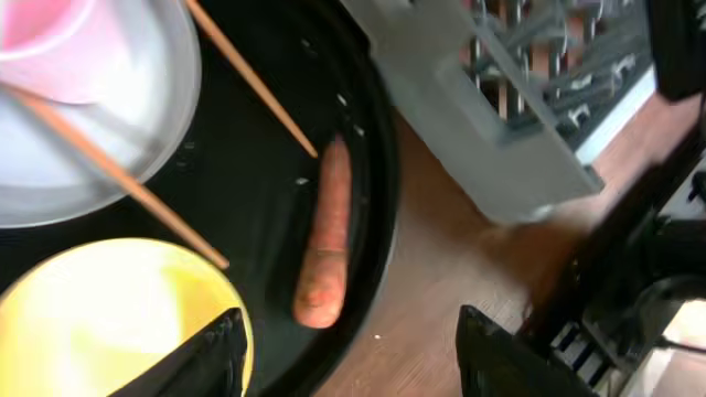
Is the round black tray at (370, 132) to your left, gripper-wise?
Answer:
no
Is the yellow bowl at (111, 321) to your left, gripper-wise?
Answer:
yes
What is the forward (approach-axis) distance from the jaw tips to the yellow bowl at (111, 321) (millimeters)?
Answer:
85
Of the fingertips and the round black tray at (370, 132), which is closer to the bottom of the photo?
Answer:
the fingertips
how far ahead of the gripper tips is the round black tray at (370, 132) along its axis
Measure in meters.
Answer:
0.181
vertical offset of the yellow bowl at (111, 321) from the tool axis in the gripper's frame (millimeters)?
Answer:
85 down
